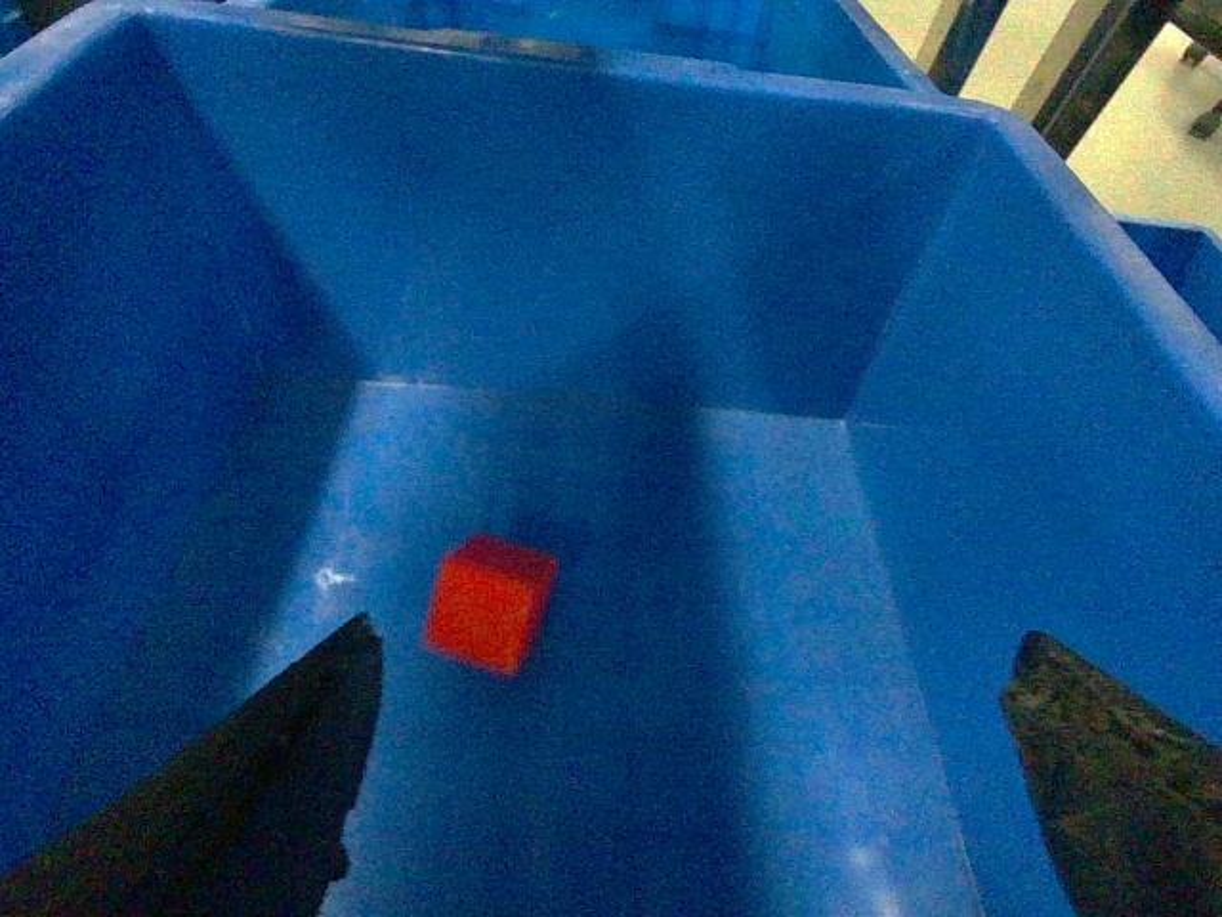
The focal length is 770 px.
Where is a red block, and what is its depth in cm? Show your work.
Location: (493, 583)
Edge pixels: (470, 662), (507, 543)
Span in the image = sqrt((507 - 470)**2 + (662 - 543)**2) = 125 px
Real span ~ 4.6 cm
Distance from the camera = focal length * real span / span in the image = 770 * 4.6 / 125 = 28.3 cm
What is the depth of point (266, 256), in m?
0.342
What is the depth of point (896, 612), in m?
0.344
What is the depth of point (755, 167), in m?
0.317
